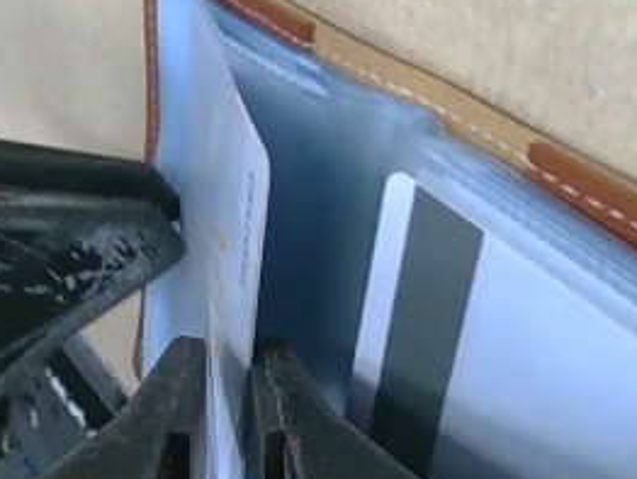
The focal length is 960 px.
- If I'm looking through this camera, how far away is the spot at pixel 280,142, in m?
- 0.146 meters.
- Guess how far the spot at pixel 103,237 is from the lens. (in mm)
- 162 millimeters.
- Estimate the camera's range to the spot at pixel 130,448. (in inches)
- 3.8 inches.
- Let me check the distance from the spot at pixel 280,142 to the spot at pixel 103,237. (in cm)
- 3.8 centimeters.
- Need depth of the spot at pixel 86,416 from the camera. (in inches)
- 11.7 inches.
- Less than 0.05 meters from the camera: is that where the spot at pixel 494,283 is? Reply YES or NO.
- NO.
